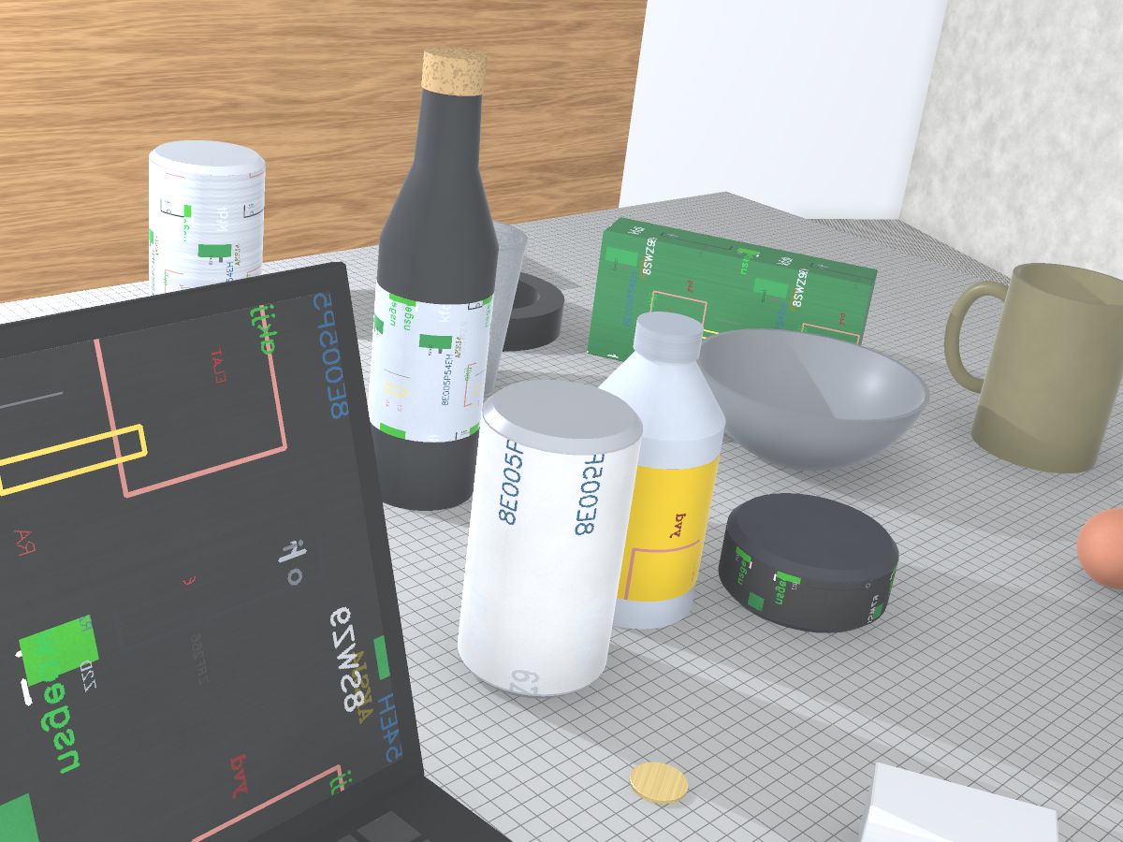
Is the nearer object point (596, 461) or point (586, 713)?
point (596, 461)

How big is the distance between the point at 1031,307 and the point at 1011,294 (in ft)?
0.074

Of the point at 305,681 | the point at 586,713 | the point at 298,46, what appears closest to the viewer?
the point at 305,681

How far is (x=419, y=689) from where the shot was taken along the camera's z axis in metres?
0.580

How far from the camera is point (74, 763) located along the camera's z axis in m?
0.410

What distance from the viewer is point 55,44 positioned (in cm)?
103.4

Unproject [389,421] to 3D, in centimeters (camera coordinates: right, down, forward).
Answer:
(-8.8, 0.0, 70.6)

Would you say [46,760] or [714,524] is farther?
[714,524]

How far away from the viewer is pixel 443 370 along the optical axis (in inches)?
27.21

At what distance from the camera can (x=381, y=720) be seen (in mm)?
497

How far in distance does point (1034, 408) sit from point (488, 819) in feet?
1.621

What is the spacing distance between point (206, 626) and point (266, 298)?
108 mm

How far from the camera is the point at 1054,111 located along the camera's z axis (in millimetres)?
4110

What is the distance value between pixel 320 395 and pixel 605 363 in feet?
1.608

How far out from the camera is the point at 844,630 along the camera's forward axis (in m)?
0.656

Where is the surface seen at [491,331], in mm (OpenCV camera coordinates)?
(-43, -55, 846)

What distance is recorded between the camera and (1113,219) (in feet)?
12.850

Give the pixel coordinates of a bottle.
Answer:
(435,298)

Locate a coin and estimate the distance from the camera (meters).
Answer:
(659, 782), 0.539 meters
